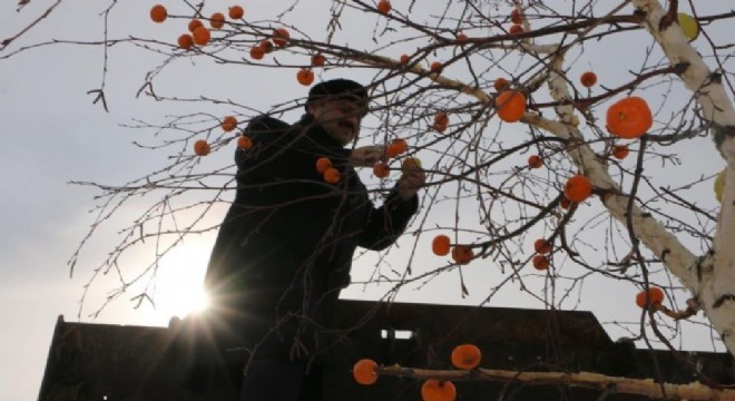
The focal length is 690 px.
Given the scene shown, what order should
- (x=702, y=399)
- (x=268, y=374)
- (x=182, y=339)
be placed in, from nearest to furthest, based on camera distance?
(x=702, y=399) < (x=268, y=374) < (x=182, y=339)

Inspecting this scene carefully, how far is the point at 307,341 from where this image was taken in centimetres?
262

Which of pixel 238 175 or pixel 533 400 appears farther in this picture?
pixel 533 400

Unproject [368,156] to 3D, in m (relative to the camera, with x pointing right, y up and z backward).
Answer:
(0.00, 0.16, -2.51)

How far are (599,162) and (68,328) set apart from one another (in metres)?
2.26

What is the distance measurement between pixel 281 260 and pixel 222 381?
0.51 meters

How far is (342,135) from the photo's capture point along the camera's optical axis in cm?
298

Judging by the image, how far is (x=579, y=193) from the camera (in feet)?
5.77

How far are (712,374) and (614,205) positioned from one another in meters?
1.64

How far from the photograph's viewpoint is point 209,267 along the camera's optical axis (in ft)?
9.13

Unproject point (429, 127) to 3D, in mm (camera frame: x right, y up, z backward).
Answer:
(216, 255, -2426)

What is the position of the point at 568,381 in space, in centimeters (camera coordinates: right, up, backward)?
(46, -42, -161)

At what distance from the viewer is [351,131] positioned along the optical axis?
3.01 metres

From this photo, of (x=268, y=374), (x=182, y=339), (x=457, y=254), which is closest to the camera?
(x=457, y=254)

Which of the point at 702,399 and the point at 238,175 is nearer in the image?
the point at 702,399

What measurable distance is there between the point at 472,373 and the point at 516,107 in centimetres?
60

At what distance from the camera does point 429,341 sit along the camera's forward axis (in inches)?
125

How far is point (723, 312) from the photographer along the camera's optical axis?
1.59 meters

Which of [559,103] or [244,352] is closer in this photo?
[559,103]

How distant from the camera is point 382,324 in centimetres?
318

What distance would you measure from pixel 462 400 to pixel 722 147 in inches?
70.9

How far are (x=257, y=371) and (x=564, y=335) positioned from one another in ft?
5.04

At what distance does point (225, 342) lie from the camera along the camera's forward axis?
2.60m
